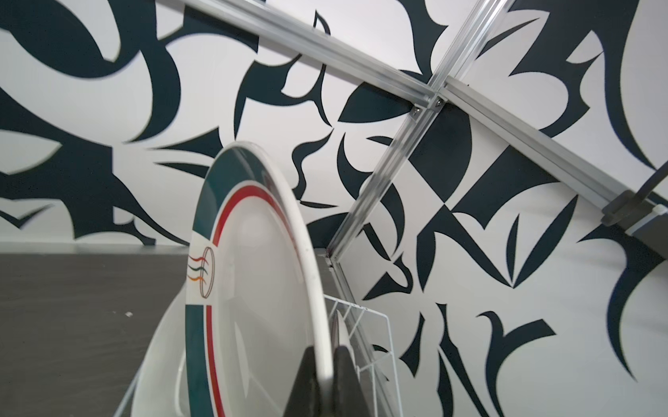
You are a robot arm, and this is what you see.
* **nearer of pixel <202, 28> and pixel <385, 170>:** Pixel <202, 28>.
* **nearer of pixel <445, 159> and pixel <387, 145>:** Pixel <445, 159>.
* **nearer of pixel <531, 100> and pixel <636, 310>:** Pixel <636, 310>.
